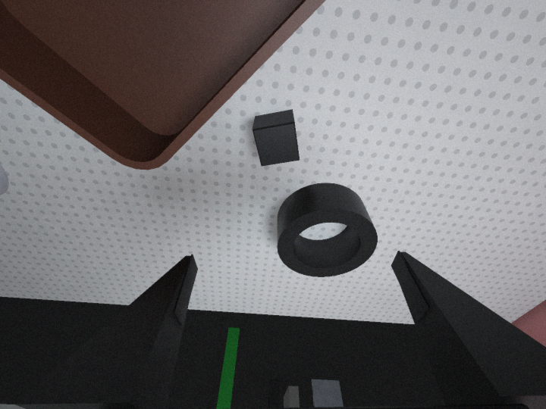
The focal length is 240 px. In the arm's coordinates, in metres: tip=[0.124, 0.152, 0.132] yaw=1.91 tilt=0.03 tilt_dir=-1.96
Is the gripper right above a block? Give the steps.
Block: at (276, 138)
Where the gripper would land: (286, 150)
Error right in the image ≈ -0.010 m
Error up in the image ≈ 0.012 m
Image right, in the arm's axes = (cos(yaw), sin(yaw)) = (cos(1.91), sin(1.91)) = (-0.333, 0.943)
Image up, in the arm's axes = (-sin(yaw), cos(yaw)) = (-0.943, -0.333)
Move = error right × image right + error up × image up = -0.010 × (-0.333, 0.943) + 0.012 × (-0.943, -0.333) = (-0.008, -0.013) m
Goal = tip + move = (0.124, 0.152) + (-0.008, -0.013) = (0.116, 0.139) m
Length of the move = √((-0.008)² + (-0.013)²) = 0.015 m
Lined up (within 0.02 m)? 0.015 < 0.02, so yes
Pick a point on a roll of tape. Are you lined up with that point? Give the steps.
Roll of tape: at (331, 249)
Where the gripper would land: (286, 150)
Error right in the image ≈ 0.062 m
Error up in the image ≈ -0.148 m
Image right, in the arm's axes = (cos(yaw), sin(yaw)) = (cos(1.91), sin(1.91)) = (-0.333, 0.943)
Image up, in the arm's axes = (-sin(yaw), cos(yaw)) = (-0.943, -0.333)
Move = error right × image right + error up × image up = 0.062 × (-0.333, 0.943) + (-0.148) × (-0.943, -0.333) = (0.119, 0.108) m
Goal = tip + move = (0.124, 0.152) + (0.119, 0.108) = (0.243, 0.260) m
Length of the move = √(0.119² + 0.108²) = 0.161 m
Lined up (within 0.02 m)? 0.161 ≥ 0.02, so no
